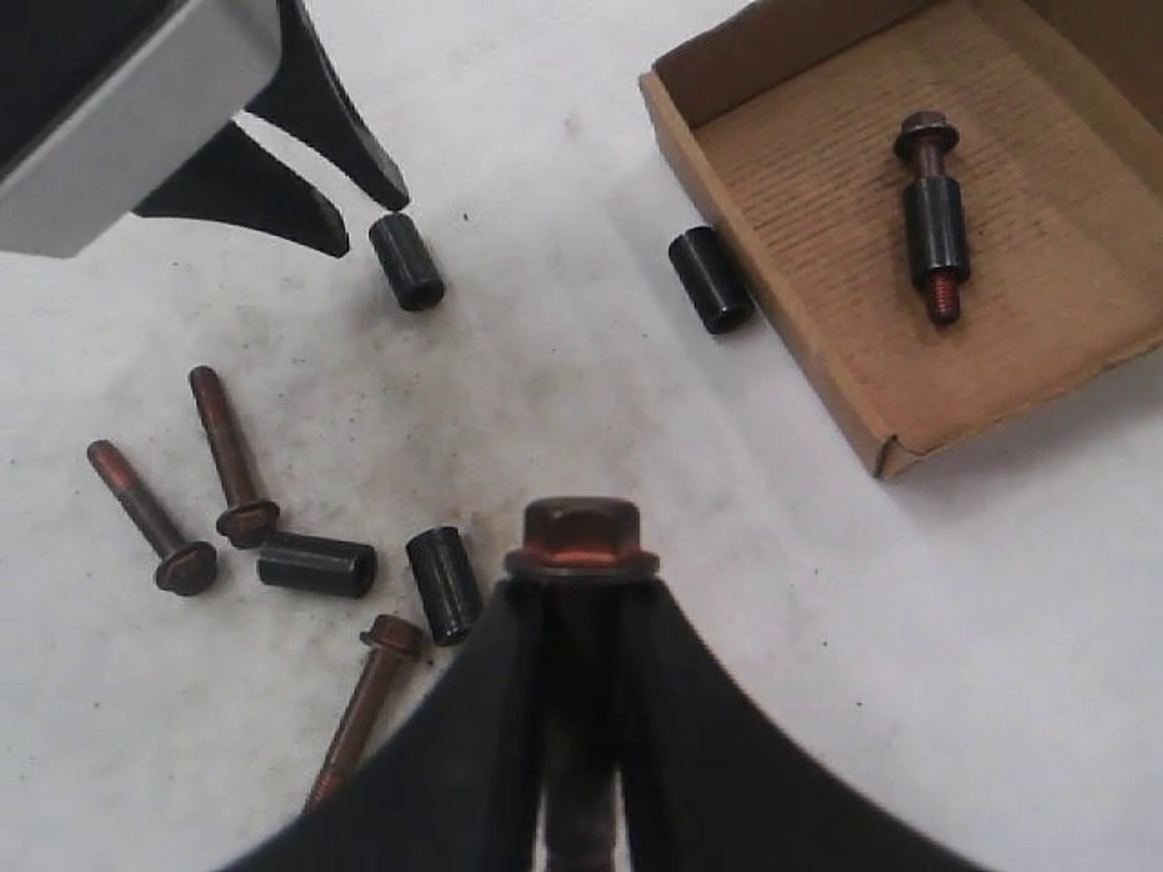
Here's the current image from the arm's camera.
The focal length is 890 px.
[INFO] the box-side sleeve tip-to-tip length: 4 cm
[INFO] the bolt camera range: 11 cm
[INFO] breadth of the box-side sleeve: 2 cm
